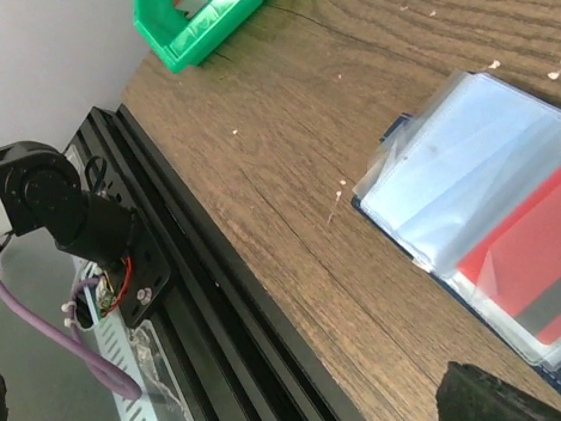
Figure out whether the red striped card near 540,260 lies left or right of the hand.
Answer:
right
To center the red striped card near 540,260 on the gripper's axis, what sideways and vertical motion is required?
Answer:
14.3 centimetres right; 3.1 centimetres down
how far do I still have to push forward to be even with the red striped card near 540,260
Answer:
11.0 centimetres
